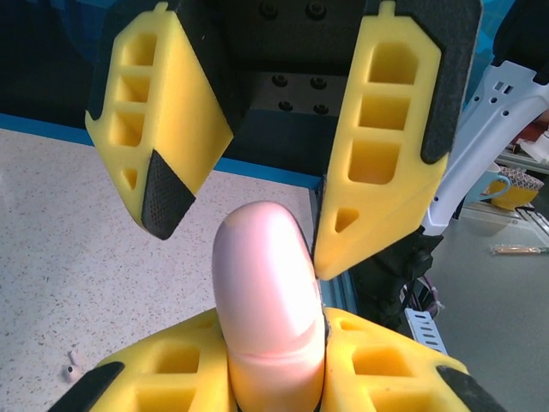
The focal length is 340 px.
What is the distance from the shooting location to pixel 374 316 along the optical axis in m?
0.467

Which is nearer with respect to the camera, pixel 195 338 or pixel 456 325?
pixel 195 338

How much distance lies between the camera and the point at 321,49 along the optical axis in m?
0.118

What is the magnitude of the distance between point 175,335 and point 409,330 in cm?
47.2

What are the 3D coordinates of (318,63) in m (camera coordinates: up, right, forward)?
(0.053, 0.017, 0.125)

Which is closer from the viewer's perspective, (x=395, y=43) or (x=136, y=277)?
(x=395, y=43)

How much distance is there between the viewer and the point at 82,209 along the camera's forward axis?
50.8 cm

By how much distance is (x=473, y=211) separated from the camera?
30.36 inches

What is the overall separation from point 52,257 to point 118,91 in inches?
16.71

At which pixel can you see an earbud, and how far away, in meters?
(74, 367), 0.324 meters

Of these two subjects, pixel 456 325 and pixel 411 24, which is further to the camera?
pixel 456 325

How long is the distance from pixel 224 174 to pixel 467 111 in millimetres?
440

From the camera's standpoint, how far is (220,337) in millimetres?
71

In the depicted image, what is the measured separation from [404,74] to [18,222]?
54.7cm

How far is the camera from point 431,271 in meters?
0.579

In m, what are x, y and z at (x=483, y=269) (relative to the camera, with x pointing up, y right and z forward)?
(-0.119, 0.390, 0.618)

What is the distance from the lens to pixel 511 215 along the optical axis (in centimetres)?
80.0

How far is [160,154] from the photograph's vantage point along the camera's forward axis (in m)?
0.095
